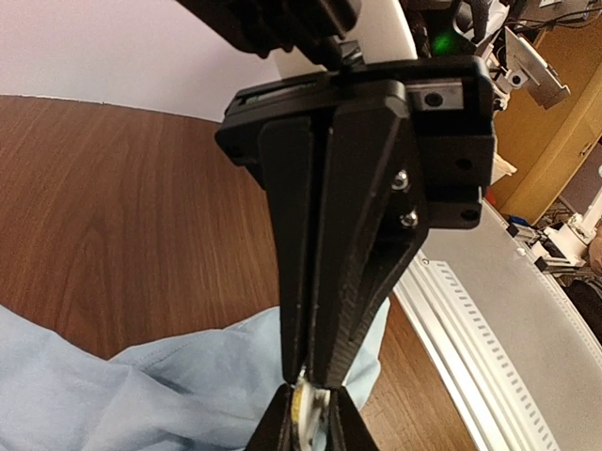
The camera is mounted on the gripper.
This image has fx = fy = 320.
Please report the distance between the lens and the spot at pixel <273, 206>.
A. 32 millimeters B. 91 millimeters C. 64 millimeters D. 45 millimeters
B.
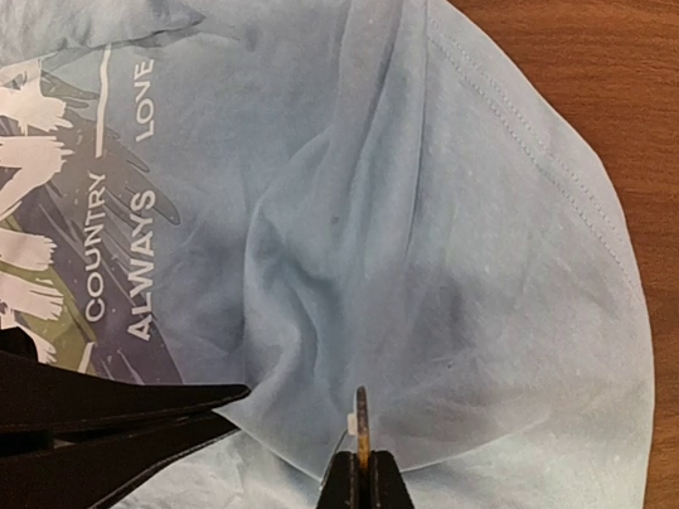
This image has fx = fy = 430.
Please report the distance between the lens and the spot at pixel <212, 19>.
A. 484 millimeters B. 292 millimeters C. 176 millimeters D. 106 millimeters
C.
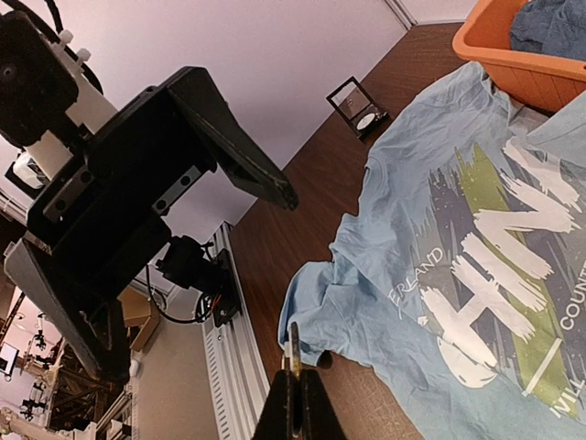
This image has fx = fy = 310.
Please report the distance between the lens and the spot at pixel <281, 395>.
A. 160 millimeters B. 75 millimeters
B.
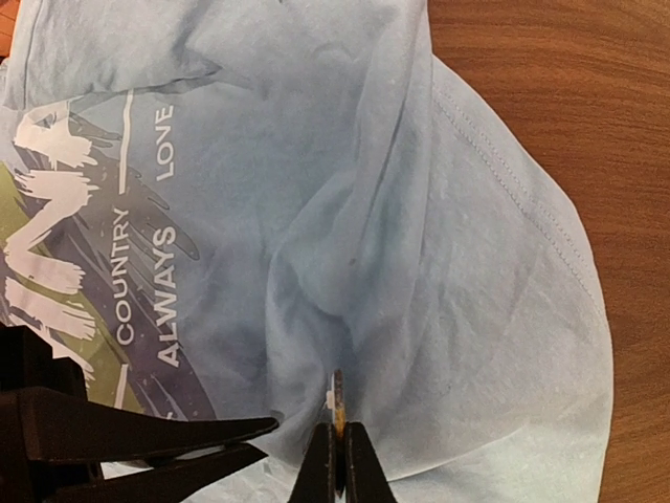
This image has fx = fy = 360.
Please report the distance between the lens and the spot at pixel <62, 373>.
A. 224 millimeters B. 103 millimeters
B.
